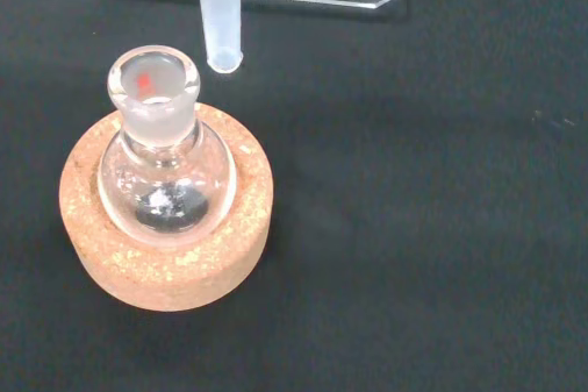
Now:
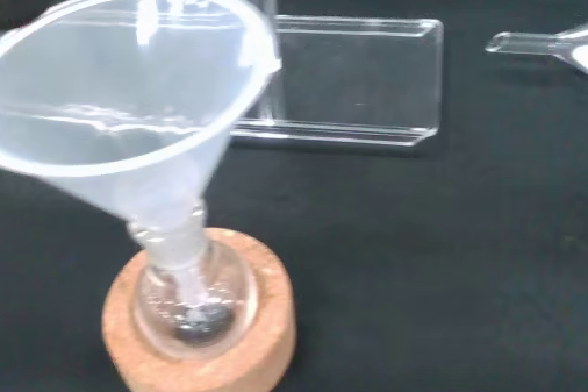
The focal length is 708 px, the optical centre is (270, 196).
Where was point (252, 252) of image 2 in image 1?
[225, 128]
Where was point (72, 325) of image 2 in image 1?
[12, 208]
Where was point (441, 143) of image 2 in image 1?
[405, 6]
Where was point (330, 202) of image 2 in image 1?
[294, 71]
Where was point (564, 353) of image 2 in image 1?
[537, 228]
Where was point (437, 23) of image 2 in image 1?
out of view
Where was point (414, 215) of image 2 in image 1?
[384, 86]
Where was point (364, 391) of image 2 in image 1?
[345, 272]
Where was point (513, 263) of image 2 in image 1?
[485, 137]
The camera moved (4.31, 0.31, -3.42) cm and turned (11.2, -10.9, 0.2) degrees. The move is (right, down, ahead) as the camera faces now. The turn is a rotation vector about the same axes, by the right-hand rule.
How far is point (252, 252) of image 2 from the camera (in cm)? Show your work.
In image 1: (225, 128)
Lens distortion: small
Corrected for the turn = (225, 128) rotated by (-11.2, 10.9, -0.2) degrees = (361, 267)
Disparity in x = 361 - 252 = 109 px
Pixels from centre = 361 - 270 = 91 px
Depth = (focal length * move right - pixels from centre * move ahead) / disparity = (708 * 4.31 - 91 * (-3.42)) / 109 = (3051.48 - (-311.22)) / 109 = 3362.7 / 109 = 30.9 cm
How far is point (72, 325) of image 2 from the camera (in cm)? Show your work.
In image 1: (12, 208)
Lens distortion: small
Corrected for the turn = (12, 208) rotated by (-11.2, 10.9, -0.2) degrees = (153, 346)
Disparity in x = 153 - 72 = 81 px
Pixels from centre = 153 - 270 = -117 px
Depth = (focal length * move right - pixels from centre * move ahead) / disparity = (708 * 4.31 - (-117) * (-3.42)) / 81 = (3051.48 - 400.14) / 81 = 2651.34 / 81 = 32.7 cm
